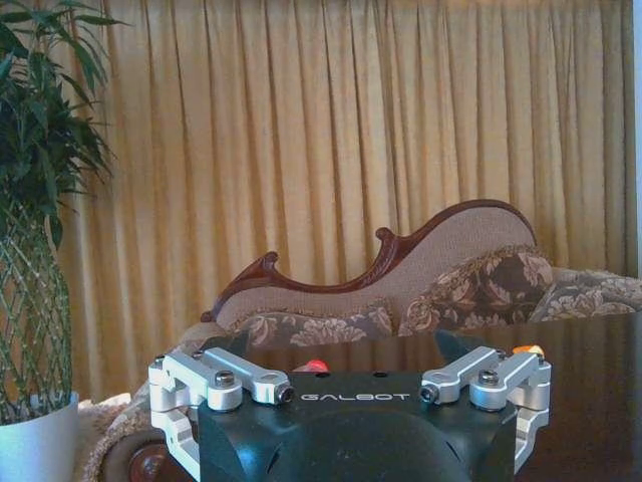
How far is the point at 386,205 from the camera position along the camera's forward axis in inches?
94.39

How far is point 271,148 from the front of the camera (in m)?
2.34

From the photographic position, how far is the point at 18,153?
1494 mm

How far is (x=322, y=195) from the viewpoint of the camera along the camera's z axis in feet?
7.85

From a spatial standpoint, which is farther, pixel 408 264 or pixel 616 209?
pixel 616 209

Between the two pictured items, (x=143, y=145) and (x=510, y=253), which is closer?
(x=510, y=253)

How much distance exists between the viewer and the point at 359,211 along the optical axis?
2.40 m

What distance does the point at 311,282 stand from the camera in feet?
7.87

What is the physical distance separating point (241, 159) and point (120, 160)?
0.68 m

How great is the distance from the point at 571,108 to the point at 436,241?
5.164ft

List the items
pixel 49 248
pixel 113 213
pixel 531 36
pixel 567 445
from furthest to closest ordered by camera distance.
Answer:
pixel 531 36
pixel 113 213
pixel 49 248
pixel 567 445

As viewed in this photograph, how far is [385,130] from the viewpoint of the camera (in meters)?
2.39

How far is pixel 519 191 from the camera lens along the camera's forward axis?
8.471ft

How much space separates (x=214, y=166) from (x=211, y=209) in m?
0.25

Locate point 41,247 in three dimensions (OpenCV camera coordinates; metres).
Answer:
(-1.174, 0.006, 1.638)

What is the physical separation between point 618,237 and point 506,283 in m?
1.60

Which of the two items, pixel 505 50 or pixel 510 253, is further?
pixel 505 50

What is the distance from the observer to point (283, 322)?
1.61 m

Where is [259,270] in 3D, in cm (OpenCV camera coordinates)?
(-29.5, 11.4, 185.0)

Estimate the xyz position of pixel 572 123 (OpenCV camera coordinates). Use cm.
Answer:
(167.4, -82.5, 262.5)

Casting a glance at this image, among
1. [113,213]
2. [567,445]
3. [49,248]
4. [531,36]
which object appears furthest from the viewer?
[531,36]

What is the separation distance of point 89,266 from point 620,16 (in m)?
3.69

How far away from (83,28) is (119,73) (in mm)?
291
